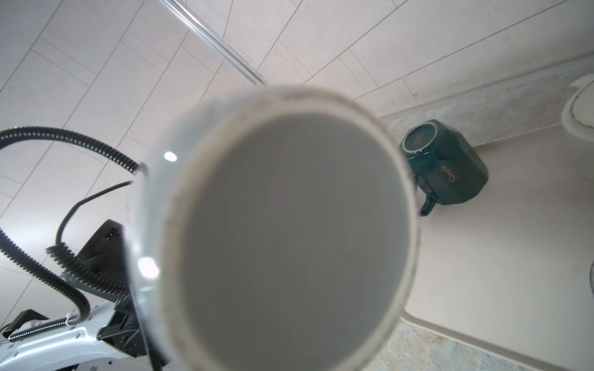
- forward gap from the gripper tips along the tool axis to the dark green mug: 0.217 m
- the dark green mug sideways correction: Right 0.229 m
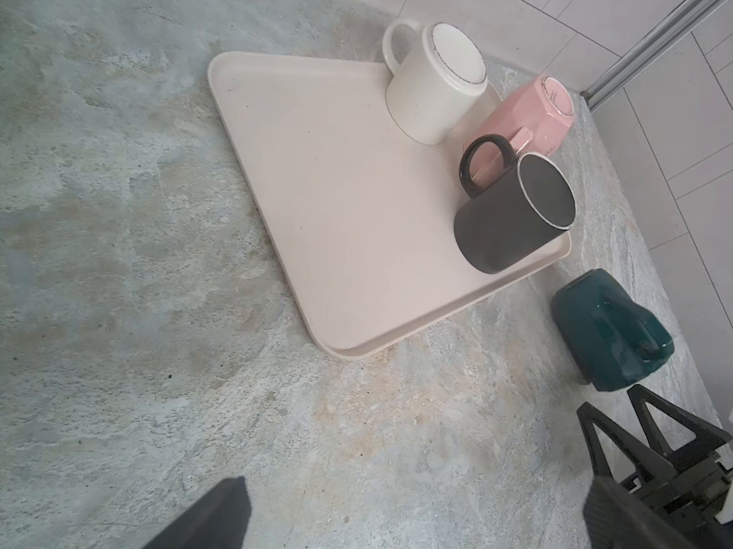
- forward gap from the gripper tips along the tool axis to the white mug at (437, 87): 0.341 m
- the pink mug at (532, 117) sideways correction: Right 0.115 m
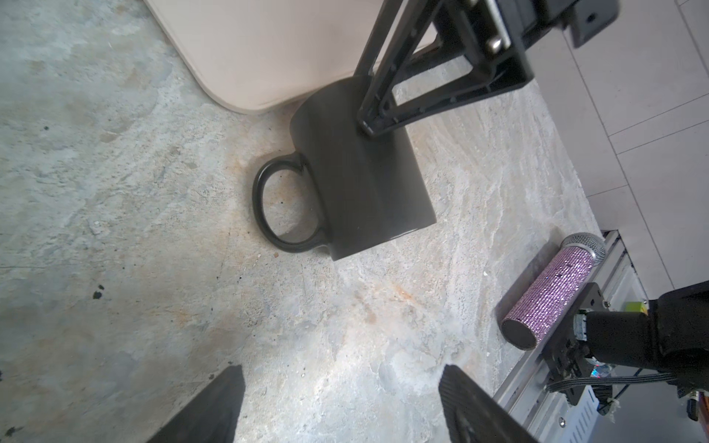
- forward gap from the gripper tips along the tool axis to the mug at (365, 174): 0.095 m
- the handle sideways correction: Left 0.043 m
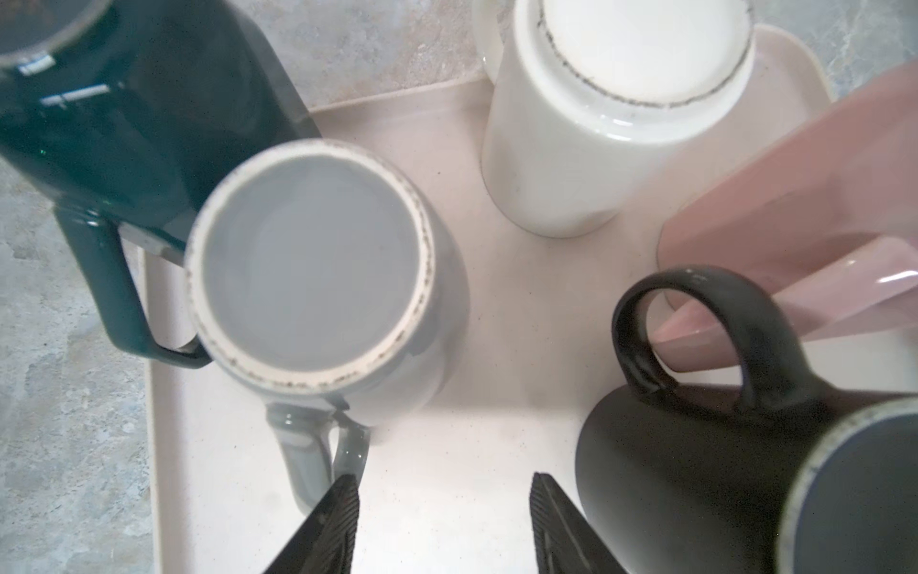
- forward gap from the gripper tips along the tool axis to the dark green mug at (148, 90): 0.026 m
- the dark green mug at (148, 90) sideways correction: Left 0.071 m
